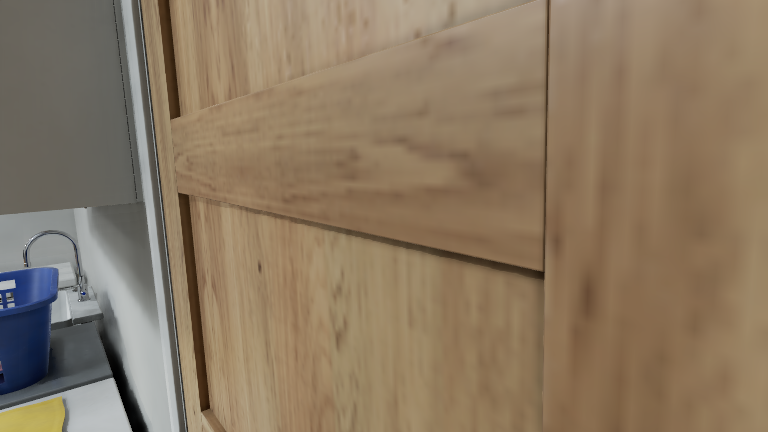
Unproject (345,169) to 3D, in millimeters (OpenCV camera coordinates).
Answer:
(-23, -28, 270)

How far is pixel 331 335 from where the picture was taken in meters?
0.338

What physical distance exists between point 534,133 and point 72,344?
2001mm

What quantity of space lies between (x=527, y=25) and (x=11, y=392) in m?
1.755

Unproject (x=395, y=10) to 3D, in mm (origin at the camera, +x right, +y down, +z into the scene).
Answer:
(6, -110, 237)

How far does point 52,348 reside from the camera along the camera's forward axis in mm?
1632

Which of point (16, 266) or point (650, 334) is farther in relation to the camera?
point (16, 266)

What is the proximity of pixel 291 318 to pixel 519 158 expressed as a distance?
11.17 inches

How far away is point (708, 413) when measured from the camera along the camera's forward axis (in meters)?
0.130

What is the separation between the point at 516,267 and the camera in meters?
0.195

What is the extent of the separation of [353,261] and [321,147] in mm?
79

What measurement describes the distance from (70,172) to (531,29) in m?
0.818

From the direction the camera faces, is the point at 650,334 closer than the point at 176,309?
Yes

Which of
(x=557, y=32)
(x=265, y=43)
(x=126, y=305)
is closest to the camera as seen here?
(x=557, y=32)

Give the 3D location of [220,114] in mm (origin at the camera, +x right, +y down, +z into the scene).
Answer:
(-162, -100, 438)

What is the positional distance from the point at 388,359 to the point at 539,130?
17.9cm

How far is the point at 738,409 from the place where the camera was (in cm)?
12.4

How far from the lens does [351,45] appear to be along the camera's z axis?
27.3 centimetres

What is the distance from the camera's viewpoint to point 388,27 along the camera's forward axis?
0.799ft

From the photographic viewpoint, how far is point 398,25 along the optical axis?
0.777ft

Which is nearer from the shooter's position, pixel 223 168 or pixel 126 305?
pixel 223 168

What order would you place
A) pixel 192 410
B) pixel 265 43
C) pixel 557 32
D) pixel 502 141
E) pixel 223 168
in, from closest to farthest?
pixel 557 32
pixel 502 141
pixel 265 43
pixel 223 168
pixel 192 410

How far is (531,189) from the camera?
16.8cm
